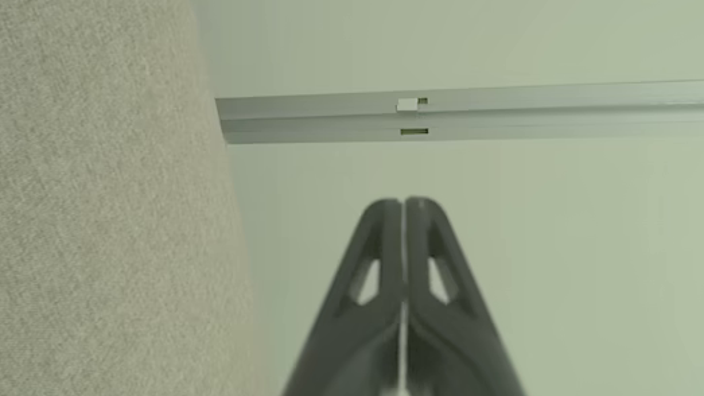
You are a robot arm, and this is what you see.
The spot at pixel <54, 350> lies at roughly 241mm from the camera.
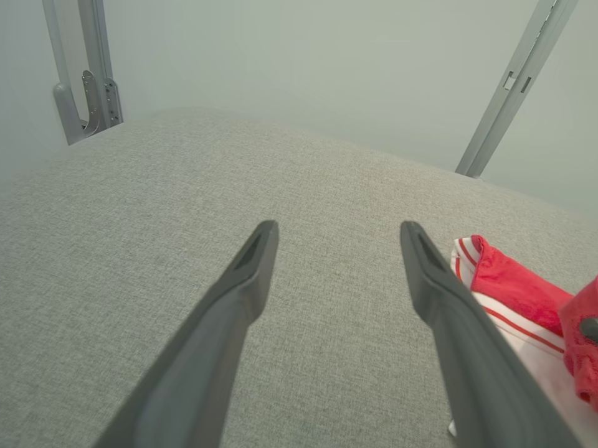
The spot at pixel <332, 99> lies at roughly 716mm from the camera.
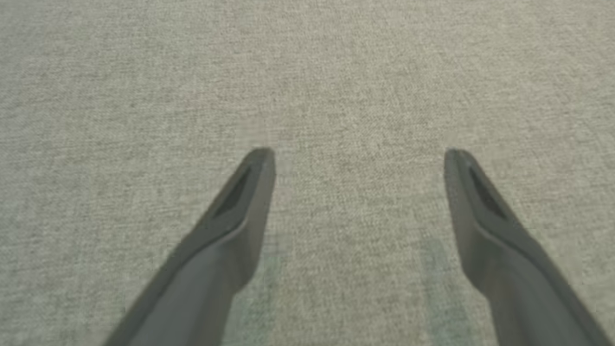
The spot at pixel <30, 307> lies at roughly 114mm from the camera.
